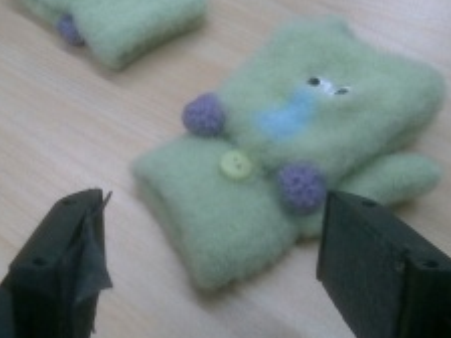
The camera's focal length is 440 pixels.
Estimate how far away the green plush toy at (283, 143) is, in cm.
16.0
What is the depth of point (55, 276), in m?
0.07
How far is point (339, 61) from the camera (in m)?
0.17
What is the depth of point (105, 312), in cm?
14.6
